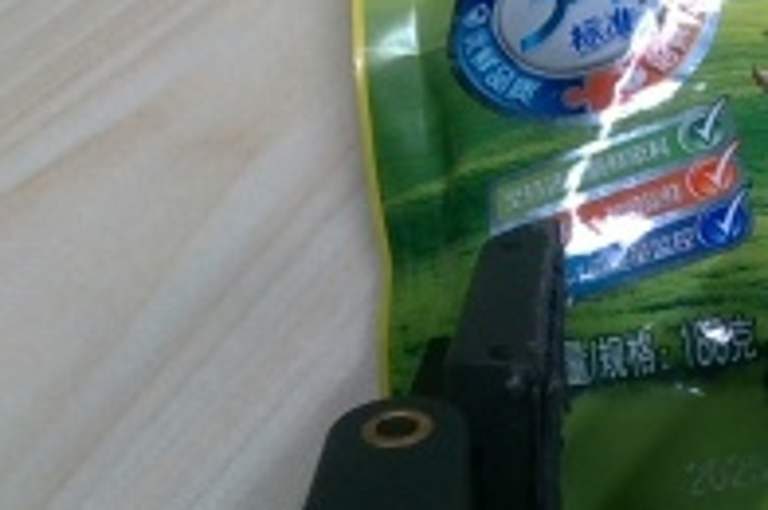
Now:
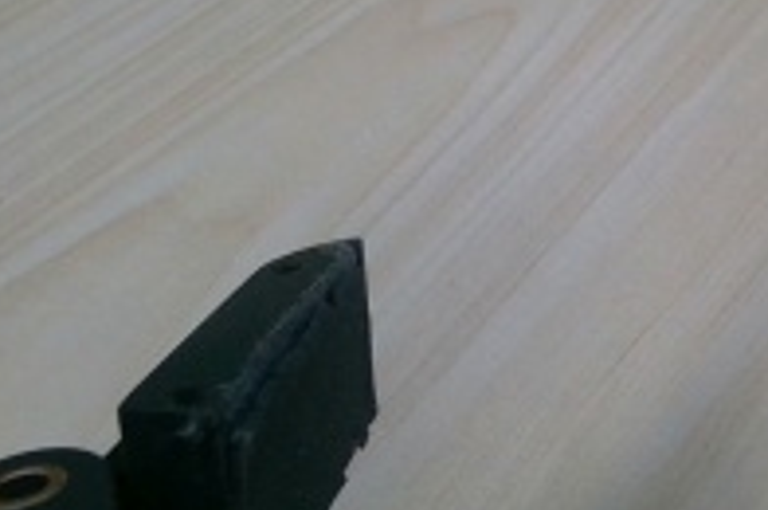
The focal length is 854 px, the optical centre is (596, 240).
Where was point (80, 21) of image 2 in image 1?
out of view
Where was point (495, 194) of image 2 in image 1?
hidden
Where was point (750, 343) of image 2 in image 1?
out of view
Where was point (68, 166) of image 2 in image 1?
[37, 72]
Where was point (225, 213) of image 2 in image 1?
[219, 131]
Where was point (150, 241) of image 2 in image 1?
[132, 165]
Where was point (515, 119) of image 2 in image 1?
hidden
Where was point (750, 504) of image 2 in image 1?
out of view
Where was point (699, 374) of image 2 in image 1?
out of view
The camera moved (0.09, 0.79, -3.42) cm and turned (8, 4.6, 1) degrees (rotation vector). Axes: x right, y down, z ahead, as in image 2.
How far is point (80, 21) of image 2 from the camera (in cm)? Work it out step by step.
Match in image 1: out of view, so can't triangulate
Estimated depth ~ 19.3 cm
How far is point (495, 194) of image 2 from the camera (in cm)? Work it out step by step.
Match in image 1: hidden, so can't triangulate
Estimated depth ~ 18.0 cm
